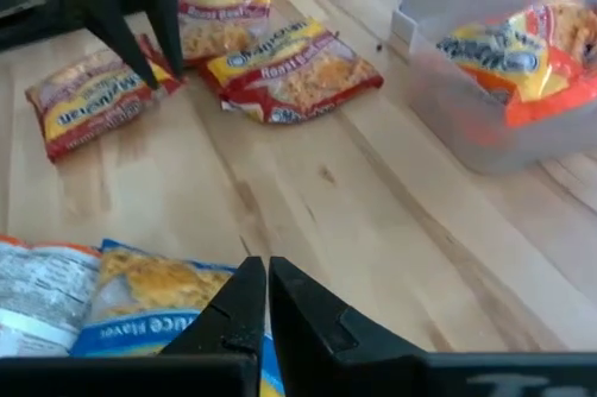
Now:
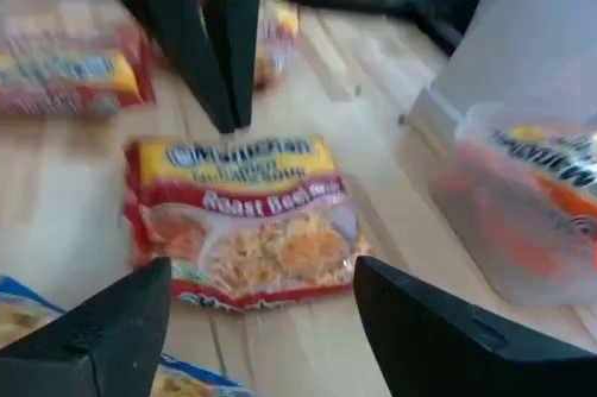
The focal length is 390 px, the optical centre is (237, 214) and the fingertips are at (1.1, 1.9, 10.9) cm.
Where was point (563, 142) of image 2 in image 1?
[488, 32]
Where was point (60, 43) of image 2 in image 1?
[106, 73]
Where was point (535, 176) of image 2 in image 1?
[467, 67]
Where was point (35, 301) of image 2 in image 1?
[124, 248]
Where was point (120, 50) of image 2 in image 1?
[147, 59]
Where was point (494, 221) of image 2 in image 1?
[451, 112]
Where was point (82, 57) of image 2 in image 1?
[128, 73]
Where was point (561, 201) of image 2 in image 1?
[484, 82]
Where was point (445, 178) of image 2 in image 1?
[413, 88]
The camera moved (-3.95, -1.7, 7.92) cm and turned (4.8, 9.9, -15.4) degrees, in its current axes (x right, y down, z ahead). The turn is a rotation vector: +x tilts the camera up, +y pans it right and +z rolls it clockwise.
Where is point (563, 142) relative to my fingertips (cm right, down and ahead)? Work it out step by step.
Match in image 1: (488, 32)
Lens distortion: small
With the camera's turn undone = (488, 32) rotated by (-4.8, -9.9, 15.4) degrees = (426, 140)
Shift in x = 426 - 563 = -137 px
Pixels from centre = 426 - 237 = 189 px
Depth = (focal length * move right - pixels from centre * move ahead) / shift = (390 * (-3.95) - 189 * 7.92) / (-137) = (-1540.5 - 1496.88) / (-137) = -3037.38 / (-137) = 22.2 cm
Right of the camera ~ 18.8 cm
Down from the camera ~ -4.2 cm
Offset = (right, down, depth) - fingertips = (18.8, -4.2, 22.2) - (1.1, 1.9, 10.9) = (17.7, -6.1, 11.3) cm
Between the fingers? no
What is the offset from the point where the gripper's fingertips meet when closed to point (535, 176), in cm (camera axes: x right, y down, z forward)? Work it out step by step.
Match in image 1: (467, 67)
Lens distortion: small
With the camera's turn undone = (467, 67) rotated by (-4.8, -9.9, 15.4) degrees = (403, 164)
Shift in x = 403 - 535 = -132 px
Pixels from centre = 403 - 237 = 166 px
Depth = (focal length * move right - pixels from centre * move ahead) / shift = (390 * (-3.95) - 166 * 7.92) / (-132) = (-1540.5 - 1314.72) / (-132) = -2855.22 / (-132) = 21.6 cm
Right of the camera ~ 16.8 cm
Down from the camera ~ -2.1 cm
Offset = (right, down, depth) - fingertips = (16.8, -2.1, 21.6) - (1.1, 1.9, 10.9) = (15.7, -4.0, 10.7) cm
Between the fingers? no
